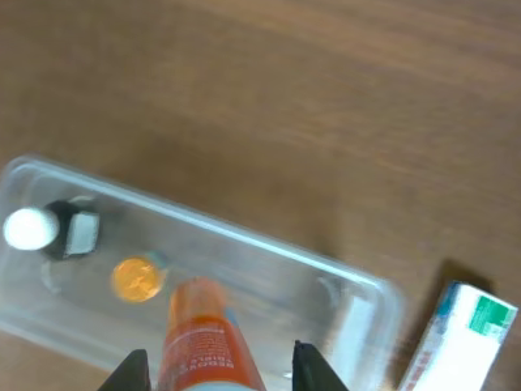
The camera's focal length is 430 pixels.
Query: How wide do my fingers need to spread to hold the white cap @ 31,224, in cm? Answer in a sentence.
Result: The physical width of the white cap @ 31,224 comes out to 3.8 centimetres.
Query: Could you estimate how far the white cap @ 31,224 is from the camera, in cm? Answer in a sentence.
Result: Looking through the camera, the white cap @ 31,224 is about 30.9 centimetres away.
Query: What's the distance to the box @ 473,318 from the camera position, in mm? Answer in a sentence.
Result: The box @ 473,318 has a depth from the camera of 373 millimetres.
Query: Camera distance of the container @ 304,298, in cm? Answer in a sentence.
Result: From the lens, the container @ 304,298 is about 41.0 centimetres away.
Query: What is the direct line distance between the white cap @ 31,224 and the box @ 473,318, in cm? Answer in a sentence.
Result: The direct distance between the white cap @ 31,224 and the box @ 473,318 works out to 38.0 centimetres.
